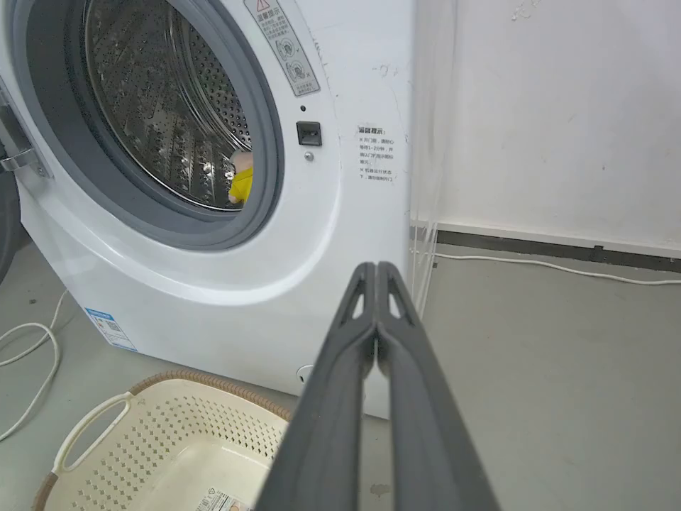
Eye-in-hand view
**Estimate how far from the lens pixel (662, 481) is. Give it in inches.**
18.1 inches or so.

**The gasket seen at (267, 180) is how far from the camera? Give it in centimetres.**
Approximately 37.1 centimetres.

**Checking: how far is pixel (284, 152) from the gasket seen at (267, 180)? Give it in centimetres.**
Close to 3.7 centimetres.

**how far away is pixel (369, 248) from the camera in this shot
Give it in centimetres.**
Roughly 35.4 centimetres from the viewpoint.

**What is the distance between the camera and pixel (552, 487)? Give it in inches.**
That's 18.9 inches.

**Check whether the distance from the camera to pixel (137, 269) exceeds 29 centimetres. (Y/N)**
Y

